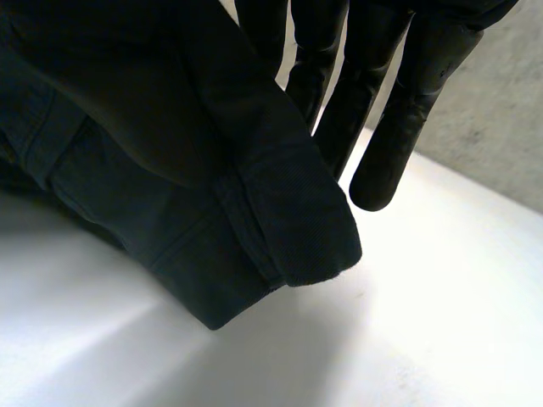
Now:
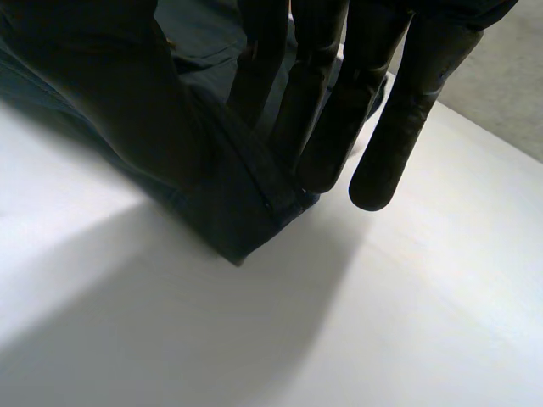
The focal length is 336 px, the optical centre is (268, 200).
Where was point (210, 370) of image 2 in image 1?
out of view
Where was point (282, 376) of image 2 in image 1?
out of view
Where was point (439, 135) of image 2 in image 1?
[508, 234]
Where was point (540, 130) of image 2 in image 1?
out of view
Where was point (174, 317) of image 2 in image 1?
out of view
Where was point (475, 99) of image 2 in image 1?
[536, 189]
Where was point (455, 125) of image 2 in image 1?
[520, 219]
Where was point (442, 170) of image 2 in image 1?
[523, 280]
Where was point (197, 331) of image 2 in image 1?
out of view
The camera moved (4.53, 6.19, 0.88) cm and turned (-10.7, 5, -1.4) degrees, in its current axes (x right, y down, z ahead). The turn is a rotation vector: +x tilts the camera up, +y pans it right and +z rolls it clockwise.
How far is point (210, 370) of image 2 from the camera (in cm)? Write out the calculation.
Same point in image 1: out of view, so can't triangulate
Depth by eye ≈ 19.5 cm
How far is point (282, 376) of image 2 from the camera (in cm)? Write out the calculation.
Same point in image 1: out of view, so can't triangulate
Depth by eye ≈ 20.6 cm
